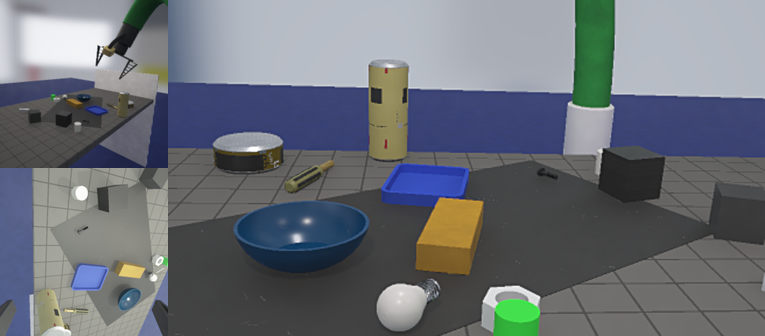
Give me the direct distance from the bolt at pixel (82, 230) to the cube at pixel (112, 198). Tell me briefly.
Roughly 4.2 inches.
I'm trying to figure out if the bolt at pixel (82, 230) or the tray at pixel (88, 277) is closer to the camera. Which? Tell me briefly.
The bolt sits closer.
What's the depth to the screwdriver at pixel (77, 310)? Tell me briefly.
About 17.8 inches from the camera.
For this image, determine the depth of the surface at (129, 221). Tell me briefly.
Roughly 15.5 inches.
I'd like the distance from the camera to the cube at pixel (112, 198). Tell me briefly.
About 11.1 inches from the camera.
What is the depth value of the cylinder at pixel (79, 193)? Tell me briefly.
10.7 inches, roughly.
